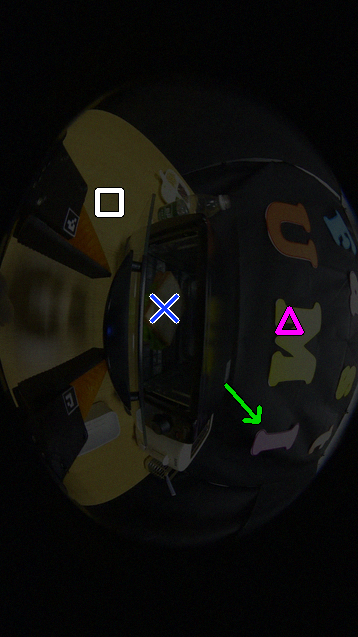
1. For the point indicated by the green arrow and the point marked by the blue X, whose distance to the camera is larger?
the point indicated by the green arrow
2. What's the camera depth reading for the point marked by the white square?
Depth: 9.2 in.
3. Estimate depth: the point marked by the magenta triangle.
About 18.3 in from the camera.
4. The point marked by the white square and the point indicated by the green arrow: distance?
approx 37.0 in
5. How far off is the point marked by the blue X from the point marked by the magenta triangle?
21.9 in or so.
